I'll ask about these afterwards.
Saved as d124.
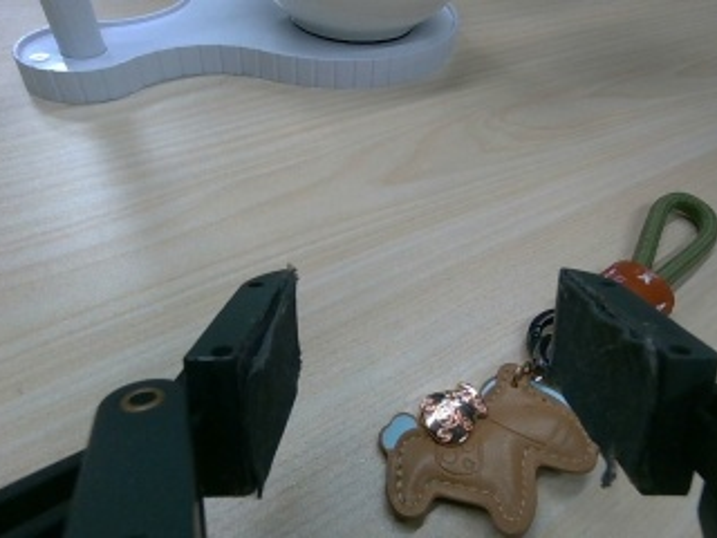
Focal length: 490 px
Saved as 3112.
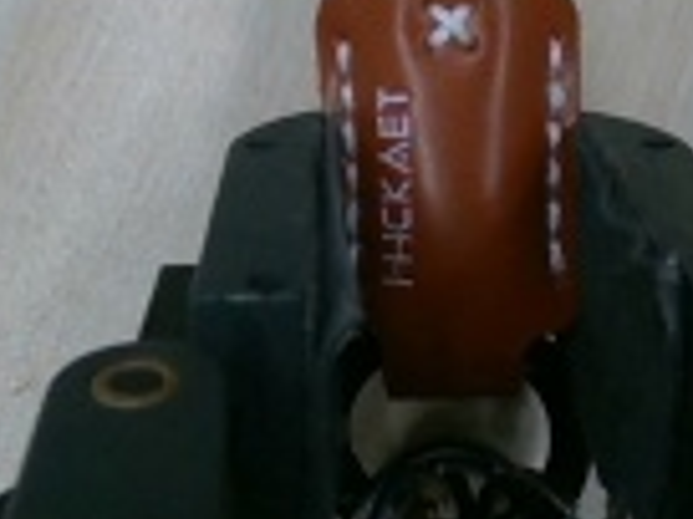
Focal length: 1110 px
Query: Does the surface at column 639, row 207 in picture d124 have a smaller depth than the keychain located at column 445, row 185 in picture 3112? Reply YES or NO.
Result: NO
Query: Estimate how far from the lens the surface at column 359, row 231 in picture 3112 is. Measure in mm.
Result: 99 mm
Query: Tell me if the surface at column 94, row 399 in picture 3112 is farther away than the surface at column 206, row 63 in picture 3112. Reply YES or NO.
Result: NO
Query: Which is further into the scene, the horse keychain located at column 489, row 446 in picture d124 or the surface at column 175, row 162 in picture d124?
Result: the surface at column 175, row 162 in picture d124
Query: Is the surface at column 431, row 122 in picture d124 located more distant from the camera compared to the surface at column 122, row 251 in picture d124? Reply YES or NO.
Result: YES
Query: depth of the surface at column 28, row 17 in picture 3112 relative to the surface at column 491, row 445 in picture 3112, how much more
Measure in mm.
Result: 21 mm
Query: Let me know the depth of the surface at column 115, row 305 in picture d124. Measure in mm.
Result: 154 mm
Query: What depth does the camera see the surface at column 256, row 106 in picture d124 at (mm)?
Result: 241 mm
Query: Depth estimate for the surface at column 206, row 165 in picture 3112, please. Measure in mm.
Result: 121 mm
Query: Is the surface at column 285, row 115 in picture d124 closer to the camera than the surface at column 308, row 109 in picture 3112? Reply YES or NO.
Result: NO
